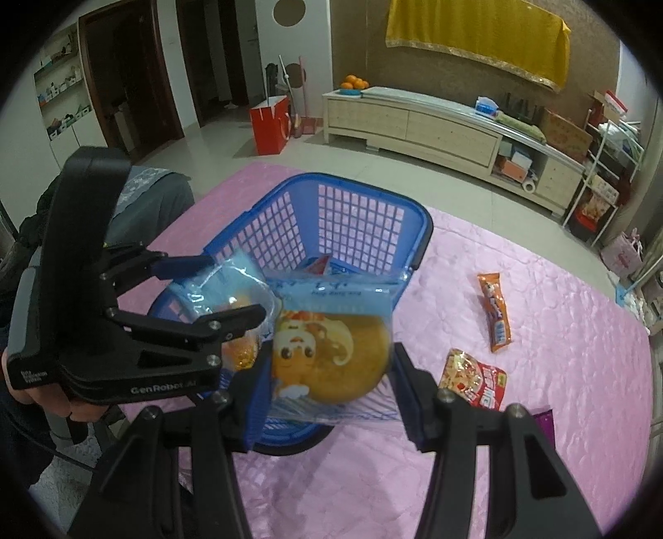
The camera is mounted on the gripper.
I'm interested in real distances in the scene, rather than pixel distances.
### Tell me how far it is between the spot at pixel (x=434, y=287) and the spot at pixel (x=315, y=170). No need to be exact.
About 124 cm, straight-line.

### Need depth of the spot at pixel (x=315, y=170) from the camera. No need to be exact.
Its depth is about 137 cm.

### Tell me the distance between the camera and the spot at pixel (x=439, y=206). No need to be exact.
Its depth is about 114 cm.

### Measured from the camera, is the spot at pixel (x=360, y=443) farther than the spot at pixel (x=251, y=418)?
Yes.

